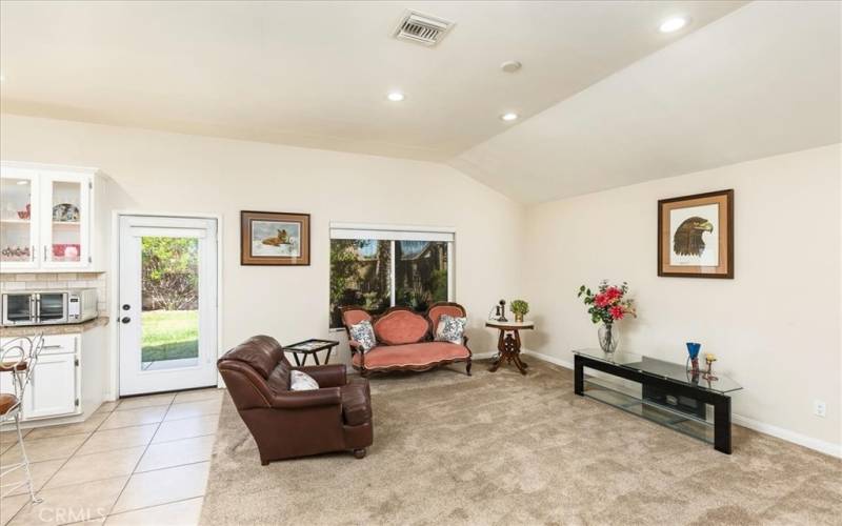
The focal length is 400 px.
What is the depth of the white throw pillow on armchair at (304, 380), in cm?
330.1
